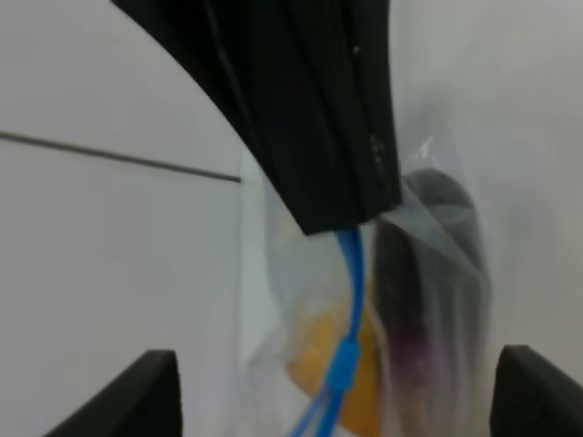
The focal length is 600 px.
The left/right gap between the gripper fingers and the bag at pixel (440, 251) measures 4.6 cm right.
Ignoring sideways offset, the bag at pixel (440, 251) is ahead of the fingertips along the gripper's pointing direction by 13.3 cm.
